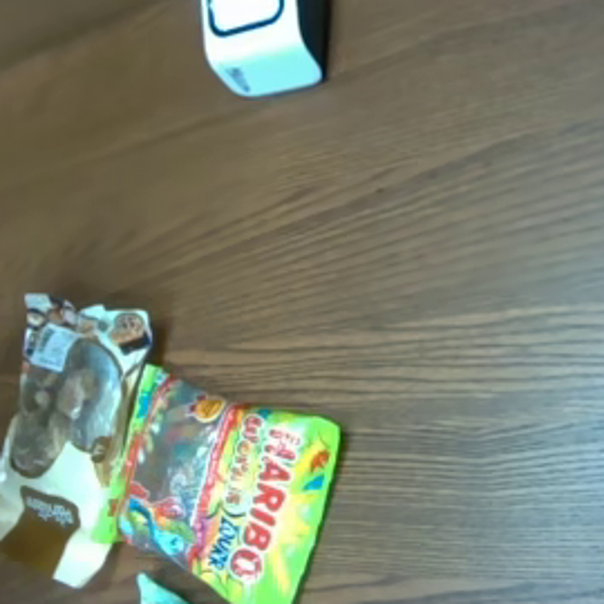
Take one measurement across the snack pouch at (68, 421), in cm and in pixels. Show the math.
True span ≈ 21.9 cm
Endpoints: (28, 562), (101, 308)
Span in pixels = √((101 - 28)² + (562 - 308)²) = 264 px
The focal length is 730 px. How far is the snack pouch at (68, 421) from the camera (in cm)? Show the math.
Distance = focal length · true span / span in pixels = 730 · 21.9 / 264 = 60.6 cm
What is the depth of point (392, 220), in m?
0.532
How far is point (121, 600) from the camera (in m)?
0.567
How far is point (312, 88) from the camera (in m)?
0.608
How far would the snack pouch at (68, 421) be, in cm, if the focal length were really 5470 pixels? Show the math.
Distance = focal length · true span / span in pixels = 5470 · 21.9 / 264 = 453.8 cm
